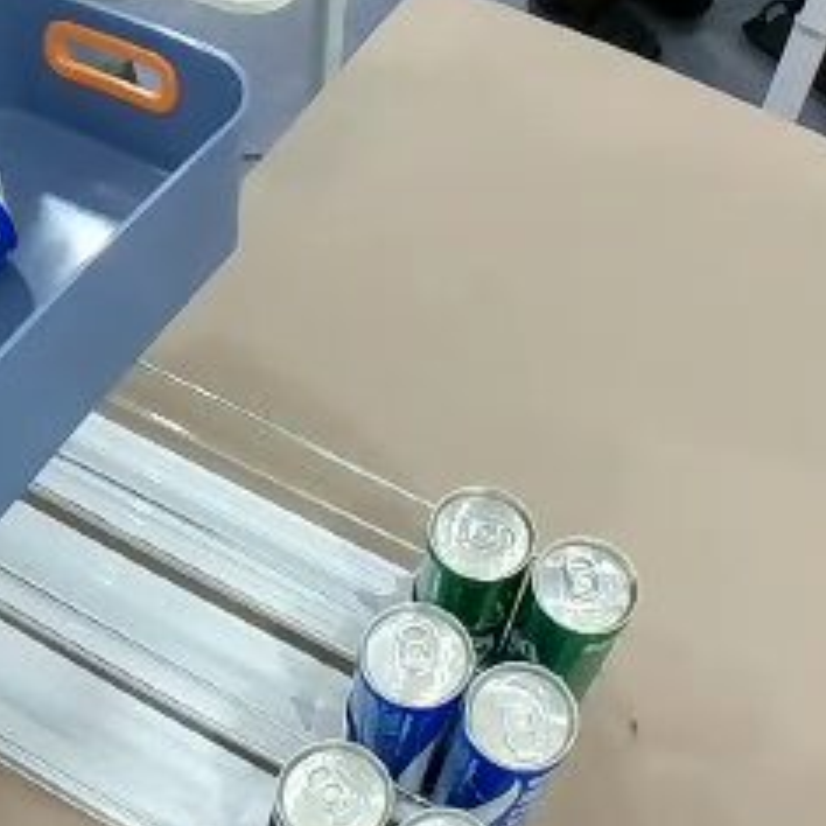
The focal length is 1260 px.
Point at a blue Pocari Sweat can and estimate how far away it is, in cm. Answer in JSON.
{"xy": [516, 722], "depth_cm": 54.7}
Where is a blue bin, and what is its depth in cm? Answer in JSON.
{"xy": [103, 117], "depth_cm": 60.5}
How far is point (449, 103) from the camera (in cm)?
95.7
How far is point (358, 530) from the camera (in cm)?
75.2
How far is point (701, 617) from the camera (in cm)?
74.2
